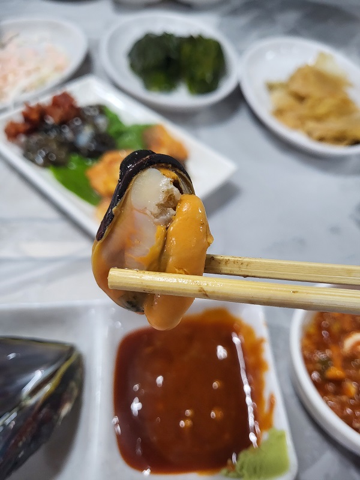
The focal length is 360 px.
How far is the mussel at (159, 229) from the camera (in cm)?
12.4
